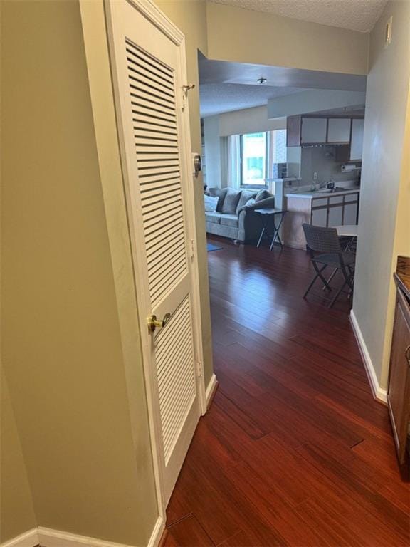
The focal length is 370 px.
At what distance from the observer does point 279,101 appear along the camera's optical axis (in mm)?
5828

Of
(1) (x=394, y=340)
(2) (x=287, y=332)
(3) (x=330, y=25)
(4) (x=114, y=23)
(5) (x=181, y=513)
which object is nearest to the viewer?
(4) (x=114, y=23)

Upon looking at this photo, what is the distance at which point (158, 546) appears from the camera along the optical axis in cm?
150

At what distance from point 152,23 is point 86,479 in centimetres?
177

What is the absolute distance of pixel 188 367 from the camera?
1998 mm

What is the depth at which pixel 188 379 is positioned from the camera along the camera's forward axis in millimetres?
1991

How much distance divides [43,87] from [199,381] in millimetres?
1686

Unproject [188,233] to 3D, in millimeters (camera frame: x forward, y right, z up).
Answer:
(1955, -89, 214)

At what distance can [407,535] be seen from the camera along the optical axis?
1.51 meters

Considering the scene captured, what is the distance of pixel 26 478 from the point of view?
1468 mm

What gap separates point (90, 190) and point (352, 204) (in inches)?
240

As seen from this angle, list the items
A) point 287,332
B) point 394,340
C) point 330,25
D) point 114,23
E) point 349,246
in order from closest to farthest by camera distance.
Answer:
point 114,23
point 394,340
point 330,25
point 287,332
point 349,246

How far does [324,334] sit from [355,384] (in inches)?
30.7

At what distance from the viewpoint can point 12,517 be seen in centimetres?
148

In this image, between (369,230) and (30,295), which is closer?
(30,295)

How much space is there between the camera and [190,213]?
6.41 ft

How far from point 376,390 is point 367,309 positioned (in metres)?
0.66

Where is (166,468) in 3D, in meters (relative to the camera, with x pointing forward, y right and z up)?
(1.66, -0.17, -0.88)

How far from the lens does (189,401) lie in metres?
2.03

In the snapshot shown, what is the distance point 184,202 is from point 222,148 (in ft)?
22.2

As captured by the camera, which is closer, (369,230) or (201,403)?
(201,403)

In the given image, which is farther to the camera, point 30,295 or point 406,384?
point 406,384

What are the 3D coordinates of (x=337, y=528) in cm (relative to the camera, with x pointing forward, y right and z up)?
(155, 56, -108)
